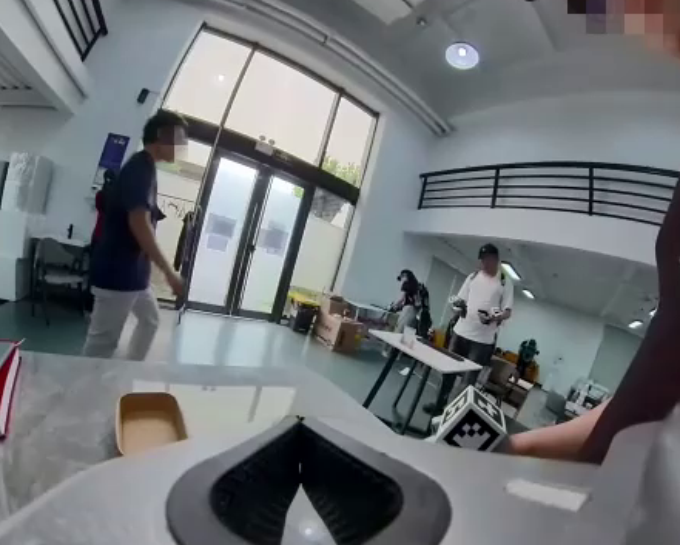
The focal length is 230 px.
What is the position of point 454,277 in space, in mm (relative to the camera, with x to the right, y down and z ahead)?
(2964, 72, 5966)

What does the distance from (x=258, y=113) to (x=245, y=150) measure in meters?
0.671

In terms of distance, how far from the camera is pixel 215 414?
15.40 inches

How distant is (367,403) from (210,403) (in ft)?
5.823

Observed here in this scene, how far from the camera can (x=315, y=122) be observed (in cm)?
368.4

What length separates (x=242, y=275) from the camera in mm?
3345

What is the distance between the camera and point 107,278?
0.726m

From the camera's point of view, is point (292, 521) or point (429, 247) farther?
point (429, 247)

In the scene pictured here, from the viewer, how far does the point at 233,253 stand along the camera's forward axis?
10.618 feet

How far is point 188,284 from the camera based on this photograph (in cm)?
288.6

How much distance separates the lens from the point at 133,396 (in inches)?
11.10

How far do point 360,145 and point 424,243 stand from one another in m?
2.427

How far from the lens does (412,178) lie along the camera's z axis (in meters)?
4.708

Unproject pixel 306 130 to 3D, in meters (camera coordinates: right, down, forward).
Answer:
(-0.484, -2.365, 3.610)

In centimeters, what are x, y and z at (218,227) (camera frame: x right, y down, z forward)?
(-171.8, -68.7, 305.7)

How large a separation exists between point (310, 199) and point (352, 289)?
170.3 cm

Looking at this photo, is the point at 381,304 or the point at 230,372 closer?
the point at 230,372

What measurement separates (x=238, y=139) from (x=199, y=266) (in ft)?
6.345

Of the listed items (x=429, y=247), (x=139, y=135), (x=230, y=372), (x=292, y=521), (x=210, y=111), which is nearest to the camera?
(x=292, y=521)

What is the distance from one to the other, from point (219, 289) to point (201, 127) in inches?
93.28

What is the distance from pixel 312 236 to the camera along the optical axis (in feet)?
12.990

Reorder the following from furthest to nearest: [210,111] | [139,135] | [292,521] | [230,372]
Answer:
1. [210,111]
2. [139,135]
3. [230,372]
4. [292,521]

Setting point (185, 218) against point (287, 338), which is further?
point (287, 338)
